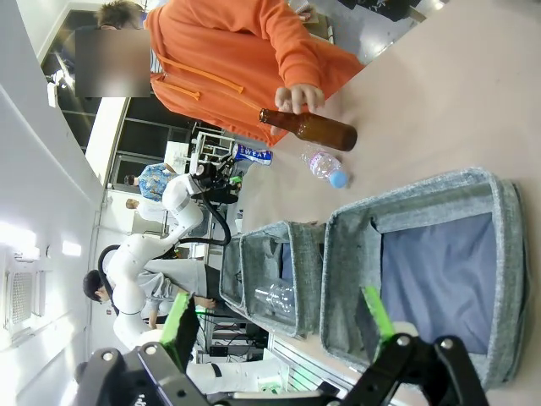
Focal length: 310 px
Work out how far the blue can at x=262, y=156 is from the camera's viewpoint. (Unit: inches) Roughly 40.7 inches
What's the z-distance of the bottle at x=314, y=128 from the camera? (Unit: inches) Roughly 21.3 inches
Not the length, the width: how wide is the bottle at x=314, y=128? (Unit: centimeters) Roughly 5.1 centimeters
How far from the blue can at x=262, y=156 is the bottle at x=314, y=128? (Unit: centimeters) Roughly 50.5 centimeters
